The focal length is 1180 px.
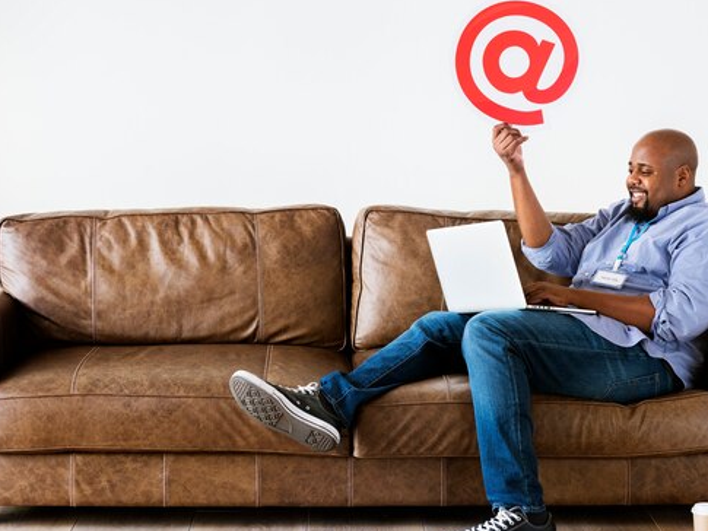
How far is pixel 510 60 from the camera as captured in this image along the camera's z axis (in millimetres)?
3998

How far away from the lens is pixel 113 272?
3.50m

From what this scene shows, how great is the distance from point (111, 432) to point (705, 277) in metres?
1.56

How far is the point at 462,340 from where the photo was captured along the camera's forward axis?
3102 millimetres

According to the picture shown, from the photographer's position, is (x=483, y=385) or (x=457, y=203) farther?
(x=457, y=203)

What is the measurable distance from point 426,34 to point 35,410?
185 centimetres

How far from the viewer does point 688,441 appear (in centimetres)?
301

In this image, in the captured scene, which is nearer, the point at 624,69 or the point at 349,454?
the point at 349,454

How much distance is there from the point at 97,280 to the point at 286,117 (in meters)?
0.92

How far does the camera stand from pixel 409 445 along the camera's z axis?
9.72 ft

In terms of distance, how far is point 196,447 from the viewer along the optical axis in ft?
9.83

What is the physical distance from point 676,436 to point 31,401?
5.38 feet

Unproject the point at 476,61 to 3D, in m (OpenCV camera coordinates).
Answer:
(0.41, -0.69, 3.99)

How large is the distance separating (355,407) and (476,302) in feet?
1.47

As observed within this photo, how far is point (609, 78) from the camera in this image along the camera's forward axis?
4.01 meters

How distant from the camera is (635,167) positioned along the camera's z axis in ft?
10.6

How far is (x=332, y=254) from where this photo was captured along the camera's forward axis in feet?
11.7

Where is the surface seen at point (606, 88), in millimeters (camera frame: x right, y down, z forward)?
(856, -601, 4013)

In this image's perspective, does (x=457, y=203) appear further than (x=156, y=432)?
Yes

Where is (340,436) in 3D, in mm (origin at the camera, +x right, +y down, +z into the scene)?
(-33, 431, 2964)

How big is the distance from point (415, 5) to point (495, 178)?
0.65 m
